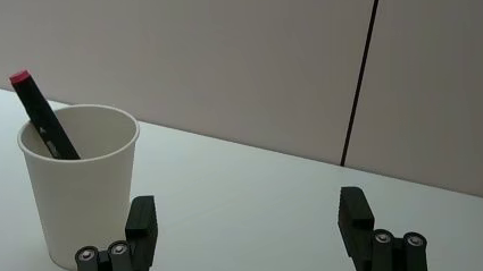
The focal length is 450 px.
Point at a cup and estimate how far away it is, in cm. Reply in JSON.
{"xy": [82, 188], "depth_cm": 31.2}
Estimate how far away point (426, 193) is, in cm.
48.7
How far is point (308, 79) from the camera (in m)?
0.50
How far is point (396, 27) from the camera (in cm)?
45.1
